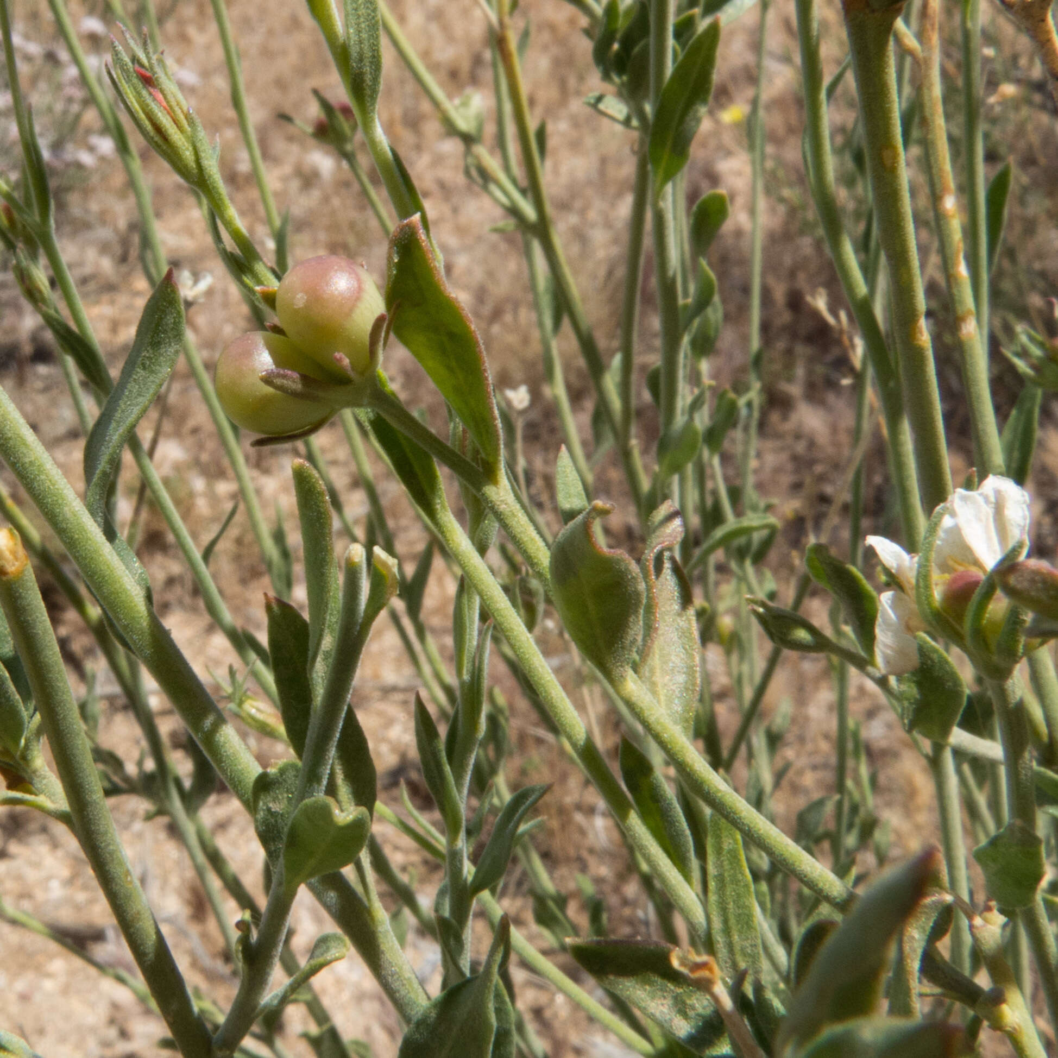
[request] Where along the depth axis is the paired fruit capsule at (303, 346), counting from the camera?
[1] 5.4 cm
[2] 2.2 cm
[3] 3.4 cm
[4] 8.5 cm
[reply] 4
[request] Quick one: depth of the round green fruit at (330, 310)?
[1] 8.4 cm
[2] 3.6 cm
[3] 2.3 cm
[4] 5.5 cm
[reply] 1
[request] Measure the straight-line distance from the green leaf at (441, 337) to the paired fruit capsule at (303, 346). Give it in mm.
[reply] 7 mm
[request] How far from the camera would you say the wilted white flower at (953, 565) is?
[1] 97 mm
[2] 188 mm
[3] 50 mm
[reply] 1
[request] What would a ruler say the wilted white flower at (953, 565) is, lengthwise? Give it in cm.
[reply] 1.3 cm
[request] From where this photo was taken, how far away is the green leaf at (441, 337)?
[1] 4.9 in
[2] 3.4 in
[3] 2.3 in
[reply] 2
